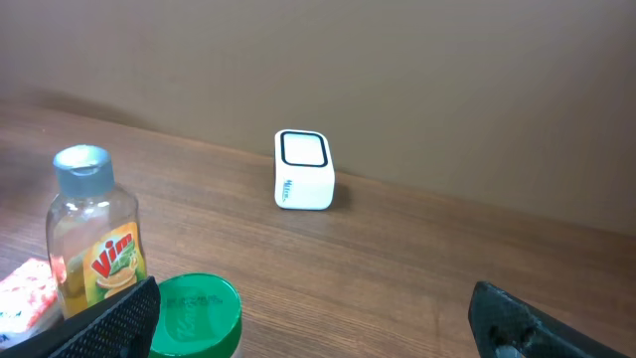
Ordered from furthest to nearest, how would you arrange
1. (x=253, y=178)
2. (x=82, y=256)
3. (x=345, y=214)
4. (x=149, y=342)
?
(x=253, y=178)
(x=345, y=214)
(x=82, y=256)
(x=149, y=342)

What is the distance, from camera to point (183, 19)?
59.2cm

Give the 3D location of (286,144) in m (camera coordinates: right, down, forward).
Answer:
(-0.045, -0.053, 0.514)

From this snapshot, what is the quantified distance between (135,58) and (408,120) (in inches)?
21.82

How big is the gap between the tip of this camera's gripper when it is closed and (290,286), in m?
0.267

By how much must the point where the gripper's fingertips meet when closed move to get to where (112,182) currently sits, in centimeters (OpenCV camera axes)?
(-13.8, -3.2, 12.5)

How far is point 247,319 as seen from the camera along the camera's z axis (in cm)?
30.2

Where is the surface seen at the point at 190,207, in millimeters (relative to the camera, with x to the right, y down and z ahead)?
(-177, 41, 457)

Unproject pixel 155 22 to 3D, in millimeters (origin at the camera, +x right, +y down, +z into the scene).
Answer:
(-303, -296, 607)

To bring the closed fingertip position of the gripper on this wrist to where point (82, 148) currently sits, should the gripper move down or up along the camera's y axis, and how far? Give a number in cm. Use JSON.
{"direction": "up", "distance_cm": 5.4}

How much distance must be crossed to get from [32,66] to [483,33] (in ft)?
3.019

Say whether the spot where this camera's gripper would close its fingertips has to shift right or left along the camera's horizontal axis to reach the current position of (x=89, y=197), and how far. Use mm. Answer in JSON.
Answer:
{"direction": "left", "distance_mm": 146}

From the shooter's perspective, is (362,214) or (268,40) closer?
(362,214)

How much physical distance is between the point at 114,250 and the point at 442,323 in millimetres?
309

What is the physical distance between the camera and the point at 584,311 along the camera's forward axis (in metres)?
0.376

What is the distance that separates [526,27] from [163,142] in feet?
2.172

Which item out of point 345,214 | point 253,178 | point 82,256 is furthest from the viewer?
point 253,178

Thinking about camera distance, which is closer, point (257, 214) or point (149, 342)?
point (149, 342)

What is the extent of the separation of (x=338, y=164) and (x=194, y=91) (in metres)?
0.325

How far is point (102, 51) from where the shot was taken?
2.162ft

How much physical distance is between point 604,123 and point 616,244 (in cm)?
20.2

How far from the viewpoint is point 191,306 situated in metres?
0.207

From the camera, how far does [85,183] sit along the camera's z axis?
0.201 meters

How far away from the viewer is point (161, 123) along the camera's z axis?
697 mm

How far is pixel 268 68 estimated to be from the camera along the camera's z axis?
59.1cm

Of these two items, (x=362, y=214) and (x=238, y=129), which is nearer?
(x=362, y=214)

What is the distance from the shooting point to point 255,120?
0.641m
